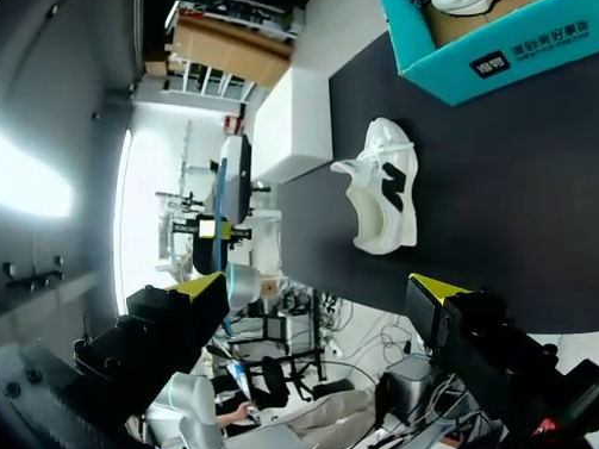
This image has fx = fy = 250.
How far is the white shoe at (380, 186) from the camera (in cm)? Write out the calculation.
Real size: about 14.1 cm
Edges: (348, 196), (414, 176)
Size in pixels = sqrt((414 - 348)^2 + (196 - 176)^2) = 69 px
Depth = focal length * real size / size in pixels = 250 * 14.1 / 69 = 51.1 cm
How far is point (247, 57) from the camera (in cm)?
316.0
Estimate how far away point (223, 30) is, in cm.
276.6
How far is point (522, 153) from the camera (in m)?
0.30
